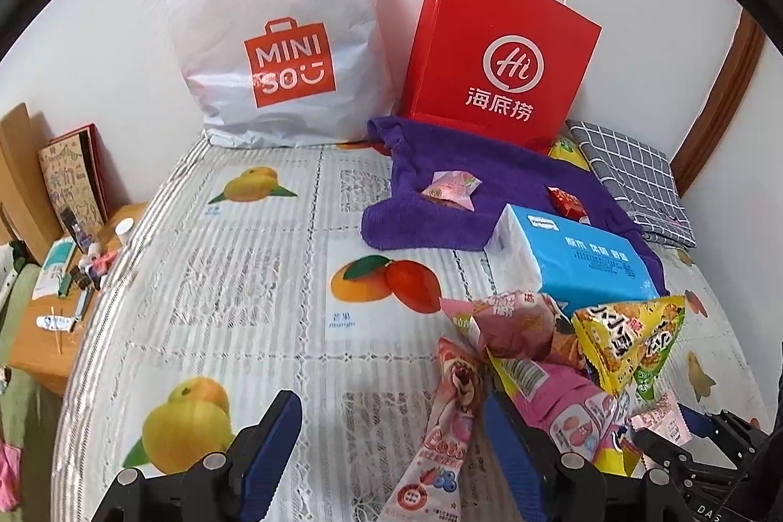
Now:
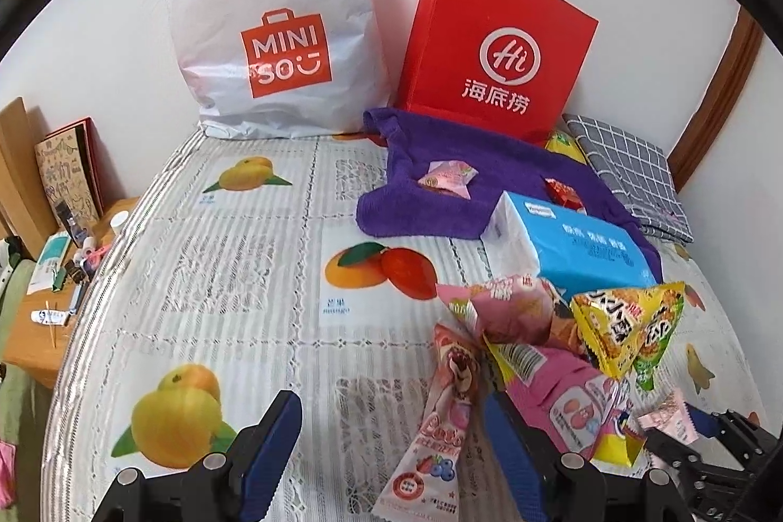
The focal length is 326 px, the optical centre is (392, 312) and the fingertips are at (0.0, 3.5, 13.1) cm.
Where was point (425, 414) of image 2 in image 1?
[428, 427]
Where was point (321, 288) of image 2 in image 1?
[327, 301]
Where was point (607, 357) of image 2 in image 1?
[607, 370]
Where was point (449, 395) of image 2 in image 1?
[452, 409]
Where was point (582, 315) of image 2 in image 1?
[583, 330]
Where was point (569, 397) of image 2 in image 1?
[569, 414]
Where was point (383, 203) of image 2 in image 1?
[387, 216]
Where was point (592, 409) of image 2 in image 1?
[591, 427]
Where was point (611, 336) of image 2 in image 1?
[612, 350]
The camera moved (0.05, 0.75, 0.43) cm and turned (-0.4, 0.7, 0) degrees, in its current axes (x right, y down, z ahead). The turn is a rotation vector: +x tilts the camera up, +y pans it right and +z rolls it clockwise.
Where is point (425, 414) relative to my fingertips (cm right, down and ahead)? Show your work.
Same point in image 1: (428, 427)
Lens distortion: too large to triangulate
Depth ≈ 17.1 cm
Right of the camera ≈ 1.8 cm
Down from the camera ≈ 5.6 cm
Offset = (right, down, depth) - fingertips = (1.8, 5.6, 17.1) - (0.0, 3.5, 13.1) = (1.8, 2.1, 4.0) cm
If I closed now, would that point be between the fingertips? no
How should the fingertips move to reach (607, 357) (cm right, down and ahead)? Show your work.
Same point in image 1: (607, 370)
Lens distortion: too large to triangulate
Depth ≈ 17.0 cm
Right of the camera ≈ 13.4 cm
Down from the camera ≈ 2.8 cm
Offset = (right, down, depth) - fingertips = (13.4, 2.8, 17.0) - (0.0, 3.5, 13.1) = (13.4, -0.7, 3.9) cm
If I closed now, would that point be between the fingertips? no
